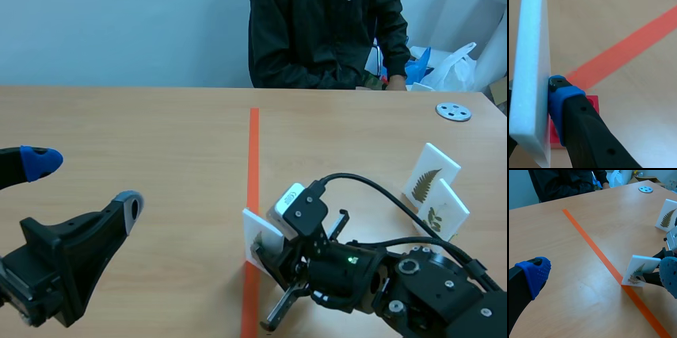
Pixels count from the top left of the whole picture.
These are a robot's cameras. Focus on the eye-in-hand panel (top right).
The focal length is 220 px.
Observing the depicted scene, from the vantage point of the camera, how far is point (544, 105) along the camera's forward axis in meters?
0.088

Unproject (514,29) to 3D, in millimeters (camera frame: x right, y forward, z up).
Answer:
(-73, 194, 52)

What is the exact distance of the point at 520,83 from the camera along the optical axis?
0.066 metres

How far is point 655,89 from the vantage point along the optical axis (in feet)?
0.646

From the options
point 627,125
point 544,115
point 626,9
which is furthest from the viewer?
point 626,9

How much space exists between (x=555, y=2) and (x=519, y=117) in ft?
0.593

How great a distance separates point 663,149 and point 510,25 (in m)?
0.171

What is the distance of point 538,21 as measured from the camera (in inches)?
2.95

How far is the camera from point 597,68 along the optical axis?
0.636 feet

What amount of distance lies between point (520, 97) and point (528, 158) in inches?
4.09

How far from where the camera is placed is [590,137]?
0.070 metres

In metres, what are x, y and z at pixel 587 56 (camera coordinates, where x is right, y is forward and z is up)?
(-0.005, 0.197, 0.025)

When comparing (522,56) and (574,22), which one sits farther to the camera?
(574,22)

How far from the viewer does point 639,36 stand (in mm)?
217

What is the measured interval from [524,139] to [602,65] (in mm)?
137

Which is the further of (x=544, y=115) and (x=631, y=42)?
(x=631, y=42)

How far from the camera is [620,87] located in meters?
0.190
